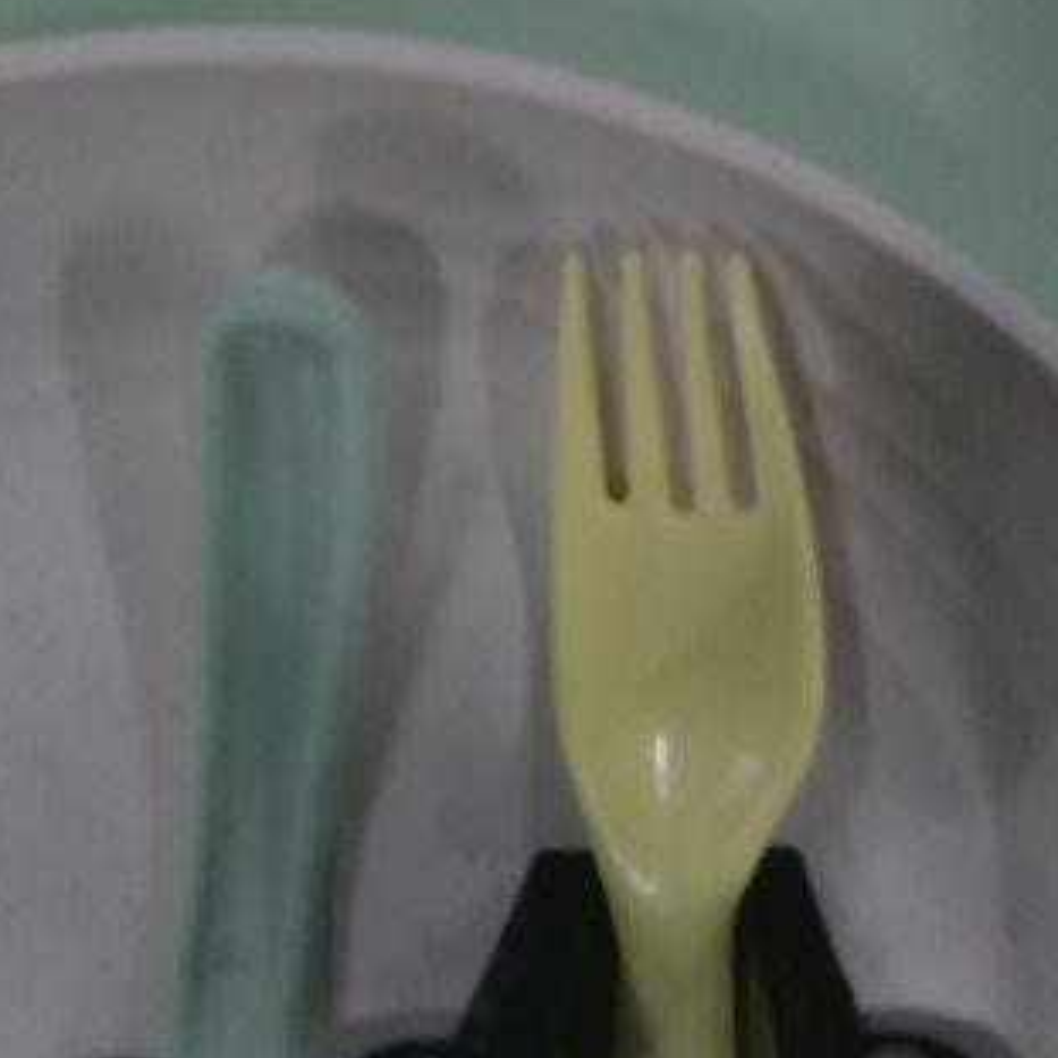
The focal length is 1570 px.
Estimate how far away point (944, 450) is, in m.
0.15
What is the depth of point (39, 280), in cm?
13.9
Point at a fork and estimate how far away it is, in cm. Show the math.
Pixel: (682, 552)
Opposite edges: (561, 724), (819, 717)
Apparent size = √((819 - 561)² + (724 - 717)²) = 258 px
Real size ≈ 2.3 cm
Distance = focal length × real size / apparent size = 1570 × 2.3 / 258 = 14.0 cm
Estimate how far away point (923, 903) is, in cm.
15.3
